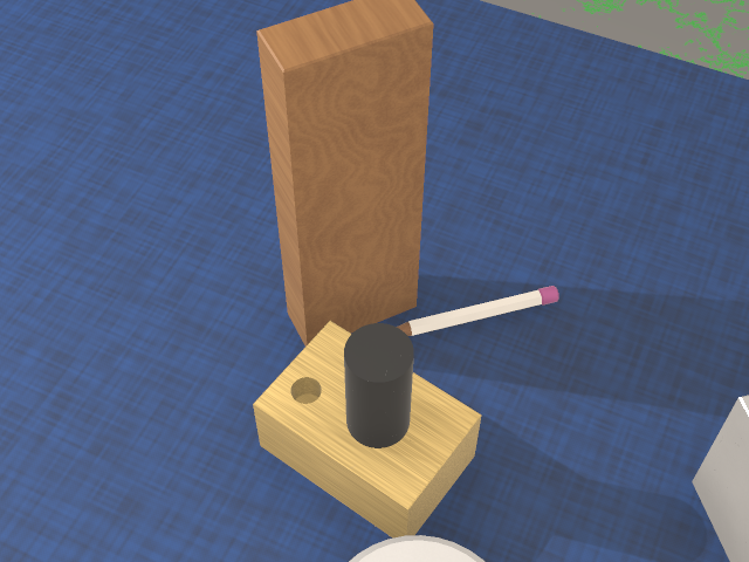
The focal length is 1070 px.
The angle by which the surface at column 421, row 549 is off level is 0 degrees.
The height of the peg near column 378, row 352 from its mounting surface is 58 millimeters.
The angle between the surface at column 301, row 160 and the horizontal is 90 degrees.
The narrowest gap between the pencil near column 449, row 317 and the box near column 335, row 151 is 9 millimeters.
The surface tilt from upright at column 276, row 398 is 90 degrees.
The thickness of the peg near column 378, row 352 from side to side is 29 millimeters.
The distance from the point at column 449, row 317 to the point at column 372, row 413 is 122 millimeters.
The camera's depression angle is 54 degrees.
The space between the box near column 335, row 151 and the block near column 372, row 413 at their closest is 13 millimeters.
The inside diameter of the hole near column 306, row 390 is 14 millimeters.
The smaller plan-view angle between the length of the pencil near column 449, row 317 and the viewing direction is 74 degrees.
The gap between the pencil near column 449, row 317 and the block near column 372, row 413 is 26 millimeters.
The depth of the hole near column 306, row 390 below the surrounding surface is 16 millimeters.
